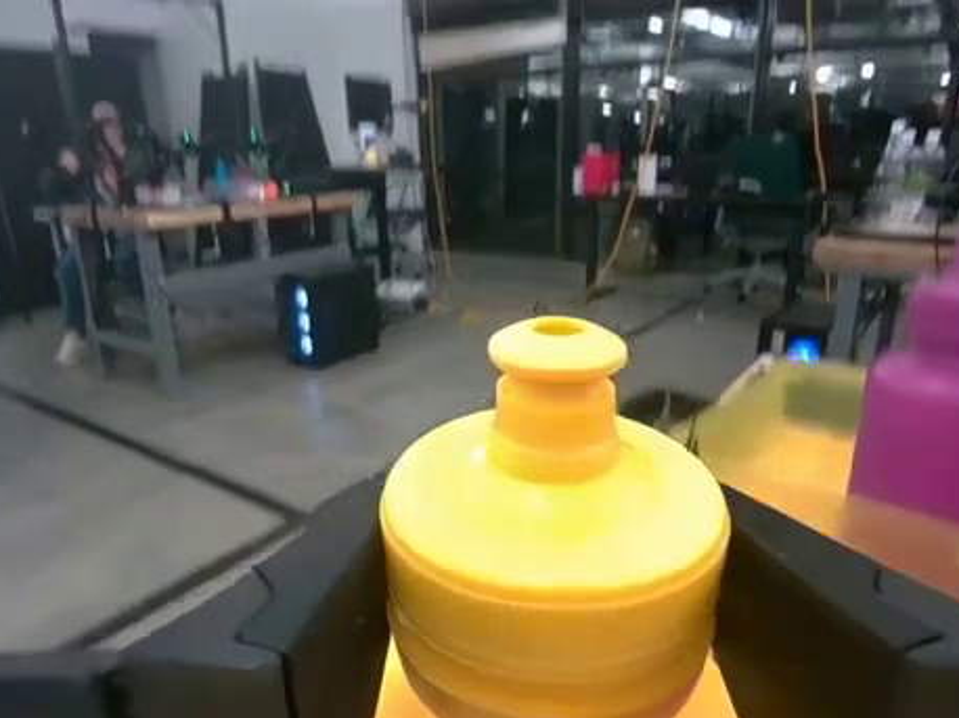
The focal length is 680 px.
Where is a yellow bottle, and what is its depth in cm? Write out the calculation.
Position in the image: (553, 515)
Edge pixels: (384, 534), (727, 534)
Apparent size = 727 - 384 = 343 px
Real size ≈ 4.2 cm
Depth = focal length * real size / apparent size = 680 * 4.2 / 343 = 8.3 cm
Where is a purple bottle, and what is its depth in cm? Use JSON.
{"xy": [953, 388], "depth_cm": 33.3}
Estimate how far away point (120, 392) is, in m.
3.317
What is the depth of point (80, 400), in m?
3.196
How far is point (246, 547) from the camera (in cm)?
200.9
